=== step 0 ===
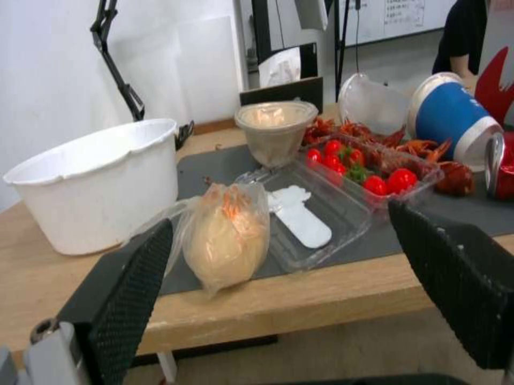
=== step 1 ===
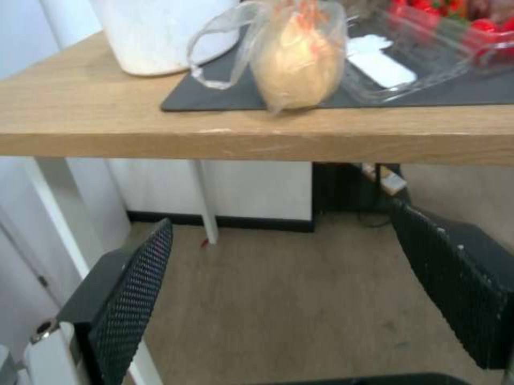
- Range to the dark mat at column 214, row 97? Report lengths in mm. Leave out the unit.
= 282
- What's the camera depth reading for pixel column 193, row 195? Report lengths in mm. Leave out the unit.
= 1138
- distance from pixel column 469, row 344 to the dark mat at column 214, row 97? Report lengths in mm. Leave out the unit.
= 259
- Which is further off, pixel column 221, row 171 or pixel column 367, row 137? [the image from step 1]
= pixel column 221, row 171
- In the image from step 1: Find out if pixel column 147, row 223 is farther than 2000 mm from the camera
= No
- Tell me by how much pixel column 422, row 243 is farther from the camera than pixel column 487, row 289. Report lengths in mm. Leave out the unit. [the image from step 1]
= 26
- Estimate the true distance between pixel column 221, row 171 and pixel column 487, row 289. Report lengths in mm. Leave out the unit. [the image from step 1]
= 1015
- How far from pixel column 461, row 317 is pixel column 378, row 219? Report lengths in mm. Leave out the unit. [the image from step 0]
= 225
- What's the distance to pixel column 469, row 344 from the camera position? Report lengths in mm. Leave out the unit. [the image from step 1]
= 76
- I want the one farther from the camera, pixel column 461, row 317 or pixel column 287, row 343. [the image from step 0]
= pixel column 287, row 343
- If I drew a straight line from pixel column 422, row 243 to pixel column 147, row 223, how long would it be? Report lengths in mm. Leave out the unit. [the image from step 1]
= 1354
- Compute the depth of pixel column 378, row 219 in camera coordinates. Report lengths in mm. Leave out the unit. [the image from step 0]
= 288
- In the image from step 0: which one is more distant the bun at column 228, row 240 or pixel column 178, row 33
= pixel column 178, row 33
